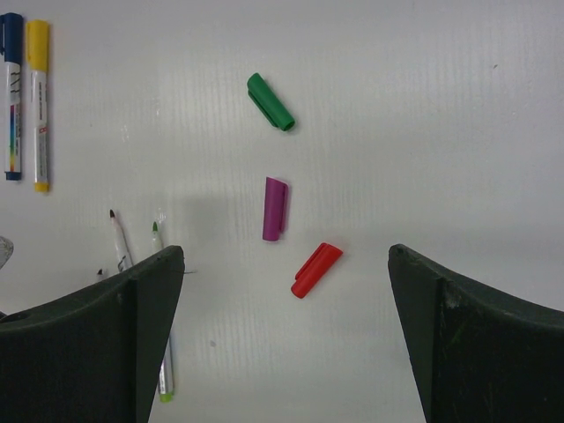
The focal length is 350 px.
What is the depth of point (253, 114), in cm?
23.8
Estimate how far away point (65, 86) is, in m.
0.283
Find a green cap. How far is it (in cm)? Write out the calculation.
Pixel: (265, 99)
Edge pixels: (249, 78), (288, 128)
Span in the image = √((288 − 249)² + (128 − 78)²) = 63 px
Physical span ≈ 4.2 cm
Distance from the camera = focal length × physical span / span in the image = 350 × 4.2 / 63 = 23.3 cm
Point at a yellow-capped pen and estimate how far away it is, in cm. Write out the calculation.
Pixel: (36, 28)
Edge pixels: (37, 20), (37, 190)
Span in the image = 190 − 20 = 170 px
Physical span ≈ 13.8 cm
Distance from the camera = focal length × physical span / span in the image = 350 × 13.8 / 170 = 28.4 cm
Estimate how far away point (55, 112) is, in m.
0.287
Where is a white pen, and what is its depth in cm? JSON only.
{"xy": [165, 382], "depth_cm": 25.6}
